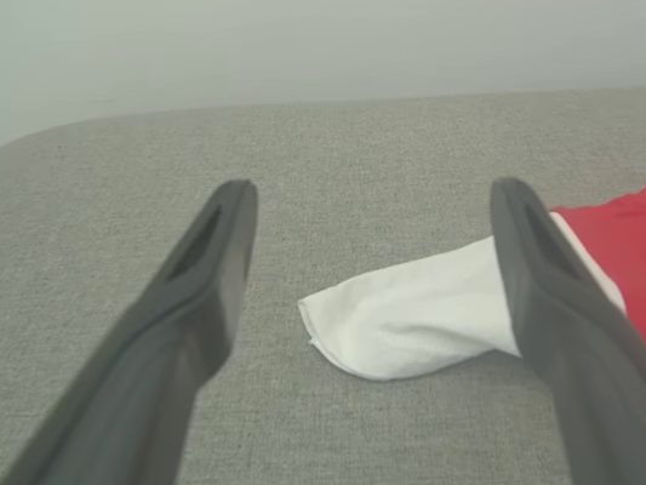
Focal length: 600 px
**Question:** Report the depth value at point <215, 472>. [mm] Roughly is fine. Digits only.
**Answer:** 228

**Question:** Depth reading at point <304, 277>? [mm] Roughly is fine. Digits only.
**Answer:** 293

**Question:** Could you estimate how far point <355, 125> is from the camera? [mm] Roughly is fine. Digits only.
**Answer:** 415

